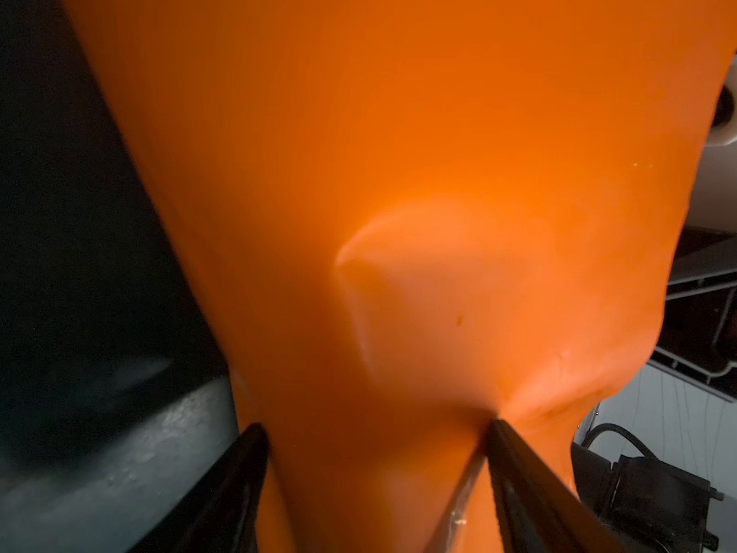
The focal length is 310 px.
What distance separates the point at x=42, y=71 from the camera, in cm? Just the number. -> 7.0
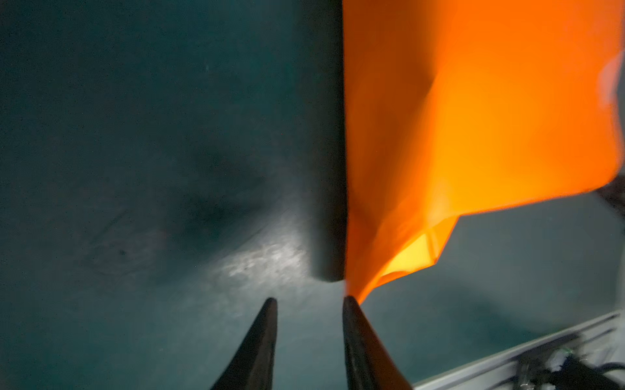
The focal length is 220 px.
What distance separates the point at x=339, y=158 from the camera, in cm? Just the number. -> 15.2
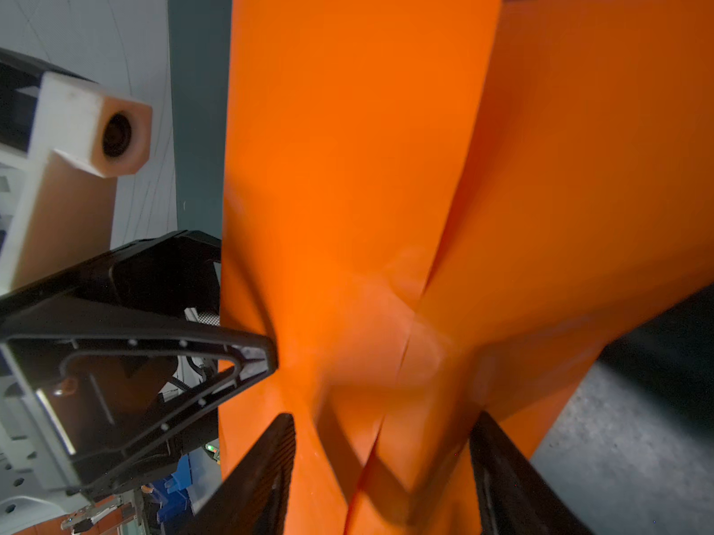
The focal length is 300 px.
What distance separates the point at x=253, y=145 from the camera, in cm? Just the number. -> 11.0
